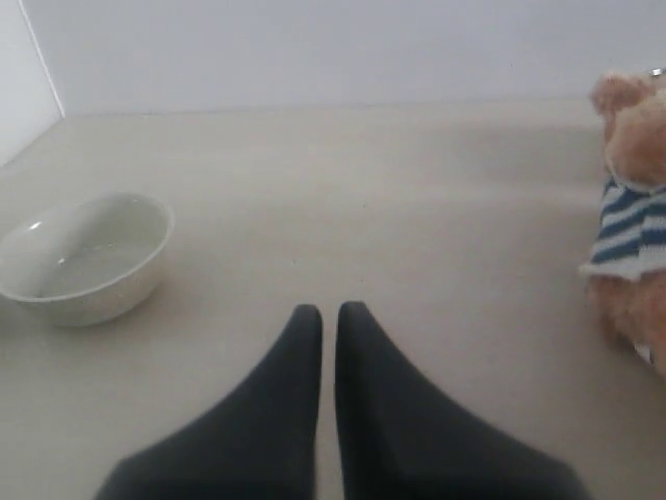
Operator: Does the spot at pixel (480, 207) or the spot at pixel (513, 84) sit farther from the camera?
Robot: the spot at pixel (513, 84)
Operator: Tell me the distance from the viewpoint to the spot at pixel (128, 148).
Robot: 24.7 in
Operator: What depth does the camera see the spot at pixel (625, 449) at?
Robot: 10.5 in
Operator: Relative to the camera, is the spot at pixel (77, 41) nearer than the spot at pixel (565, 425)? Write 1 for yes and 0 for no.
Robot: 0
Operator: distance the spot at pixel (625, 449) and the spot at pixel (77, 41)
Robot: 27.5 in
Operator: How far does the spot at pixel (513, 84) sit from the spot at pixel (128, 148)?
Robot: 18.8 in
